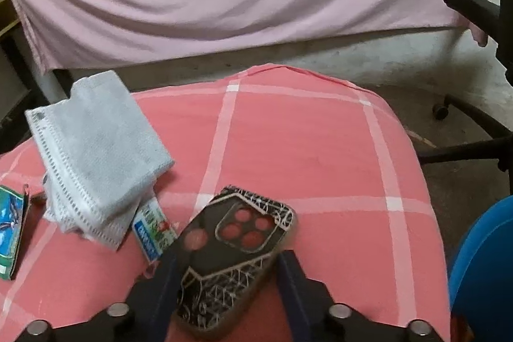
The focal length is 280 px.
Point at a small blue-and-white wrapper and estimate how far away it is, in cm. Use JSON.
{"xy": [153, 233], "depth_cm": 14.3}
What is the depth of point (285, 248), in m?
0.12
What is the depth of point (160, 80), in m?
1.10
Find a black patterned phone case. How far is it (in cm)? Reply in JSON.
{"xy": [237, 260], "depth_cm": 11.5}
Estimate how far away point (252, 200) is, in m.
0.14
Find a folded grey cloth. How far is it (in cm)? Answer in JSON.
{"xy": [101, 156], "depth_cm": 13.5}
